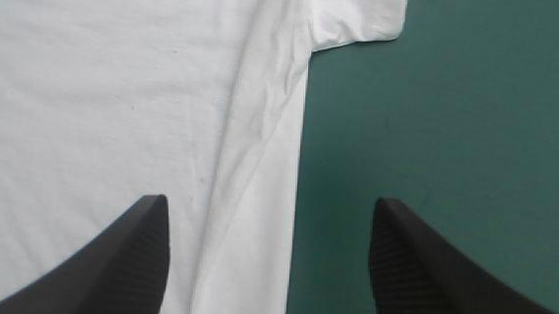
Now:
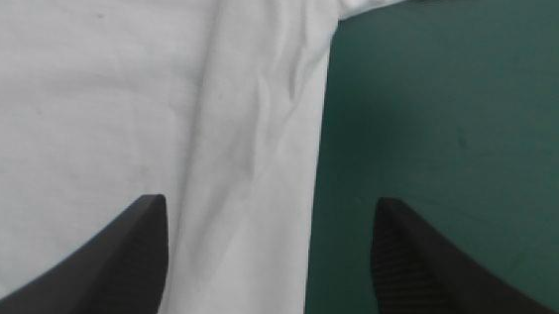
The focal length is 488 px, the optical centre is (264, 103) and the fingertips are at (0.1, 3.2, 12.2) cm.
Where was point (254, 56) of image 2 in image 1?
[264, 70]
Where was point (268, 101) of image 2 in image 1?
[272, 95]
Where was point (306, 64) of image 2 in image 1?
[294, 74]
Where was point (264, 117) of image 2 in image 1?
[269, 105]
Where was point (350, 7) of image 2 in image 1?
[318, 43]
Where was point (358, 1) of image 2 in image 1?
[322, 40]
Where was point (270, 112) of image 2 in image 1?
[273, 102]
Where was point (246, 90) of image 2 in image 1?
[259, 90]
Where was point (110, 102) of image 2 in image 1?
[176, 101]
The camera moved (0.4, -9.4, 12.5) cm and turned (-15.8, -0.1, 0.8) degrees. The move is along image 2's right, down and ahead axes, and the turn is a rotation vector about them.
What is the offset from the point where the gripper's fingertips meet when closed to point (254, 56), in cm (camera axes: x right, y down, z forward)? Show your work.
In image 1: (264, 70)
Lens distortion: small
Corrected for the turn = (264, 70) rotated by (15.8, 0.1, -0.8) degrees = (263, -71)
Disparity in y = -71 - 56 = -127 px
Pixels from centre = -71 - 103 = -174 px
Depth = (focal length * move down - pixels from centre * move ahead) / disparity = (488 * (-9.4) - (-174) * 12.5) / (-127) = (-4587.2 - (-2175)) / (-127) = -2412.2 / (-127) = 19.0 cm
Right of the camera = (x - centre x) * depth / focal length = (254 - 264) * 19.0 / 488 = -0.4 cm
Down from the camera = (y - centre y) * depth / focal length = (56 - 103) * 19.0 / 488 = -1.8 cm
Offset = (right, down, depth) - fingertips = (-0.4, -1.8, 19.0) - (0.1, 3.2, 12.2) = (-0.5, -5.0, 6.8) cm
Would closing now pinch that exact spot? no
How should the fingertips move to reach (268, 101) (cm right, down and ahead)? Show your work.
In image 1: (272, 95)
Lens distortion: small
Corrected for the turn = (272, 95) rotated by (15.8, 0.1, -0.8) degrees = (272, -44)
Disparity in y = -44 - 101 = -145 px
Pixels from centre = -44 - 103 = -147 px
Depth = (focal length * move down - pixels from centre * move ahead) / disparity = (488 * (-9.4) - (-147) * 12.5) / (-145) = (-4587.2 - (-1837.5)) / (-145) = -2749.7 / (-145) = 19.0 cm
Right of the camera = (x - centre x) * depth / focal length = (268 - 264) * 19.0 / 488 = 0.2 cm
Down from the camera = (y - centre y) * depth / focal length = (101 - 103) * 19.0 / 488 = -0.1 cm
Offset = (right, down, depth) - fingertips = (0.2, -0.1, 19.0) - (0.1, 3.2, 12.2) = (0.1, -3.3, 6.8) cm
Would closing now pinch that exact spot? no
